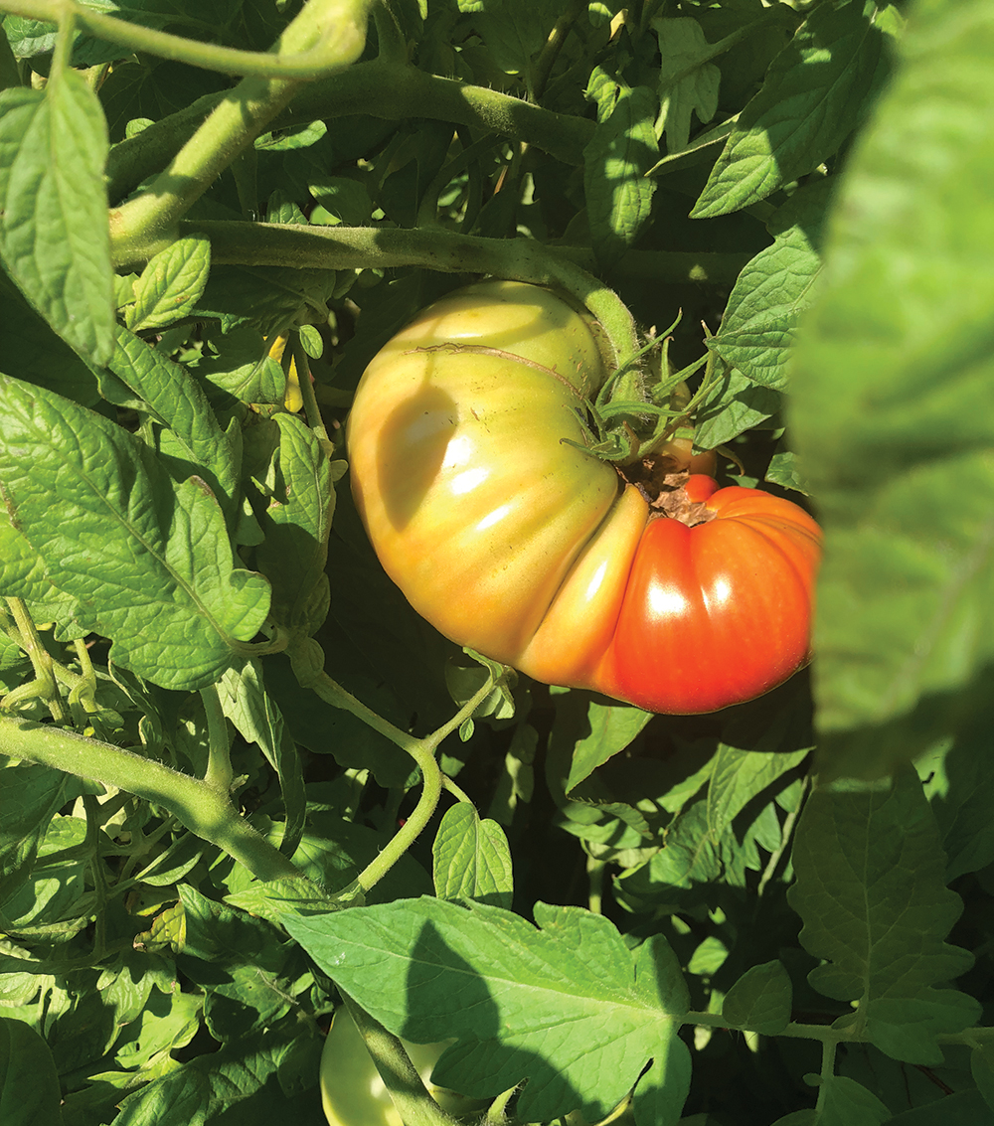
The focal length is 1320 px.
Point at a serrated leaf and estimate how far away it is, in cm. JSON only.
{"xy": [881, 914], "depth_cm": 30.1}
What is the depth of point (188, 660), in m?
0.27
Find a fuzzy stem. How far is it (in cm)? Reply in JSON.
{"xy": [424, 255], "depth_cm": 32.5}
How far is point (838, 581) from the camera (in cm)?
14.7
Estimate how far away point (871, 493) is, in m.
0.15
